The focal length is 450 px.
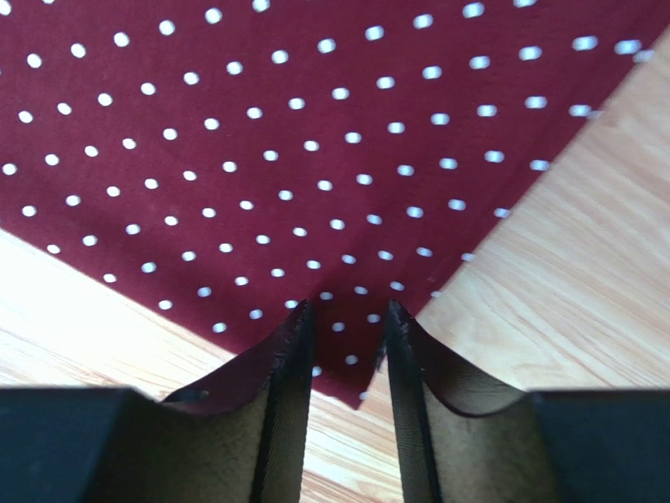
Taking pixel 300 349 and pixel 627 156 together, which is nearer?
pixel 300 349

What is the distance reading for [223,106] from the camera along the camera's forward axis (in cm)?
13.5

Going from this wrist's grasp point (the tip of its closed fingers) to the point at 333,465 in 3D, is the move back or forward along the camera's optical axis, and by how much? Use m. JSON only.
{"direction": "forward", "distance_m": 0.061}

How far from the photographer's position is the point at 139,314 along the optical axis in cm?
18.1

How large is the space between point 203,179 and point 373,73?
0.064 m

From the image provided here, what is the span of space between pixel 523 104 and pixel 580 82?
1.5 cm

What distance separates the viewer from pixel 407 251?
5.77 inches

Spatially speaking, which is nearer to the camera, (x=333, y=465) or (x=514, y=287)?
(x=514, y=287)

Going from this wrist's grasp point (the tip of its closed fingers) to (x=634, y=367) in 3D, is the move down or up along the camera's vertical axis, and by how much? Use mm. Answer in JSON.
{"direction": "down", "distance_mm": 26}

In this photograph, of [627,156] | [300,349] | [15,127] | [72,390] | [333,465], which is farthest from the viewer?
[333,465]

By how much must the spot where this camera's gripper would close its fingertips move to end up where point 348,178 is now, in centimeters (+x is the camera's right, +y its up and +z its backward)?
(-0.1, 3.9, 1.0)

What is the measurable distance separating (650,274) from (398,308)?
0.086 m

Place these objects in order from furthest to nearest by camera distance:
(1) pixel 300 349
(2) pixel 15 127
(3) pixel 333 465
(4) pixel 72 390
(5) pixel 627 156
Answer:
1. (3) pixel 333 465
2. (2) pixel 15 127
3. (5) pixel 627 156
4. (1) pixel 300 349
5. (4) pixel 72 390

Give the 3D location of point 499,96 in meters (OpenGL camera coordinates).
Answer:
(0.045, 0.042, -0.120)

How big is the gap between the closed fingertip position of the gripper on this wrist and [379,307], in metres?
0.015

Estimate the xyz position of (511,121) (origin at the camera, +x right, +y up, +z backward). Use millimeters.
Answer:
(49, 36, -123)

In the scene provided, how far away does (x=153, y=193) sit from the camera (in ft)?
0.504

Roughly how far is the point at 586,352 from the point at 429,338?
3.60 inches

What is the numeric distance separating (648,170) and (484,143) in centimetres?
4.9

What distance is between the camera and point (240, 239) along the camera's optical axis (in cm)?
15.7

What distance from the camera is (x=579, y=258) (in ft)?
0.469

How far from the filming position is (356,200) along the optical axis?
5.60 inches

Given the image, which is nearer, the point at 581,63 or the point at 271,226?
the point at 581,63

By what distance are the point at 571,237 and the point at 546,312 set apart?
0.097 feet

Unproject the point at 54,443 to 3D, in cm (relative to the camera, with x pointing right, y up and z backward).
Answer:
(-2.0, -1.4, -3.2)

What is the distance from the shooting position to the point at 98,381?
20.3cm

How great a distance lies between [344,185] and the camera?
0.461 ft
